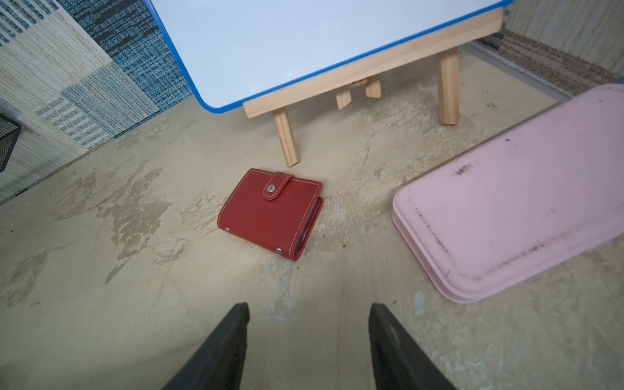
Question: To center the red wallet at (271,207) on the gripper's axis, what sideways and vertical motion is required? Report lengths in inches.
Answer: 1.6 in left, then 1.2 in down.

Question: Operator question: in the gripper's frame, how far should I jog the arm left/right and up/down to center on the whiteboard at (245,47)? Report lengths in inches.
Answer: 2.4 in left, then 4.3 in up.

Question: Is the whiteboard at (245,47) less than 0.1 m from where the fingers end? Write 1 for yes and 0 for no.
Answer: 0

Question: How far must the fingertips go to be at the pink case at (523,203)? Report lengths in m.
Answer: 0.166 m.

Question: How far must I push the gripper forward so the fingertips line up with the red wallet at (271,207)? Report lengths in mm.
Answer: 141 mm.

